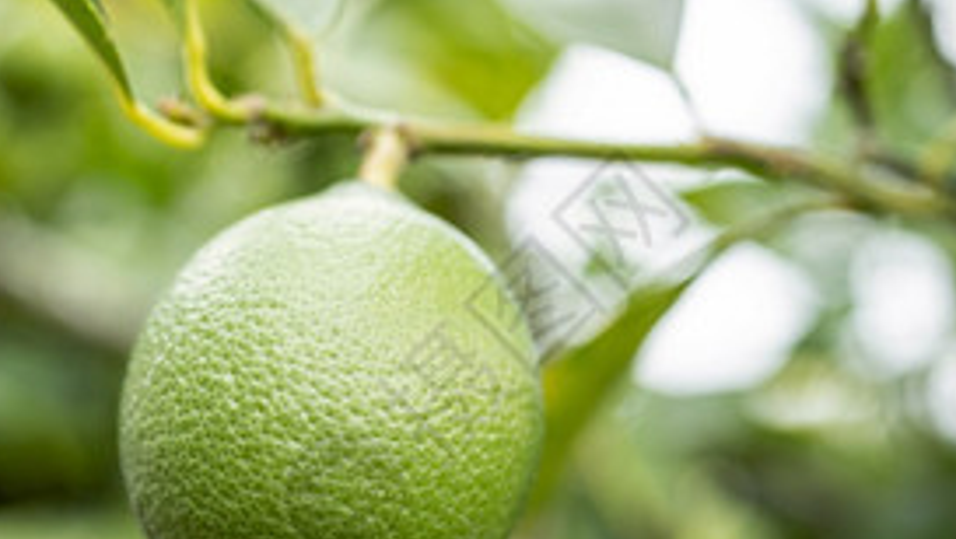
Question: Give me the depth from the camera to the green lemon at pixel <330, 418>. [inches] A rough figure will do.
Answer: Roughly 13 inches.

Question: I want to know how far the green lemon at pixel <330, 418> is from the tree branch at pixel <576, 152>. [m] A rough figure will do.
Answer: Roughly 0.06 metres.

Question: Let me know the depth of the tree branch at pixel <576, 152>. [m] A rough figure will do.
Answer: Roughly 0.37 metres.

